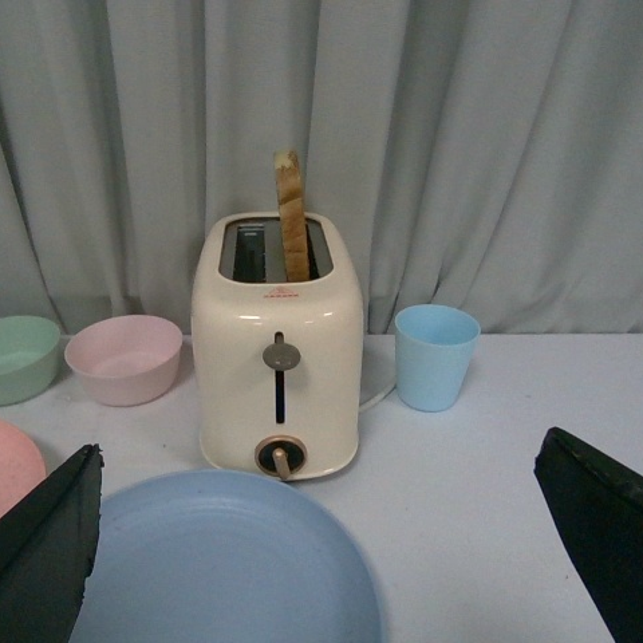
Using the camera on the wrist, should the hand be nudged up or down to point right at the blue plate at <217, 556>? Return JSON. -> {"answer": "down"}
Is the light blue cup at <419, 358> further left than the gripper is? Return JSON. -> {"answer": false}
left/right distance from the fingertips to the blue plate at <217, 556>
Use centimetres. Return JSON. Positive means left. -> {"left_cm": 3.5}
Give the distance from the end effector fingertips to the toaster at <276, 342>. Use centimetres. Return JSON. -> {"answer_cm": 25.3}
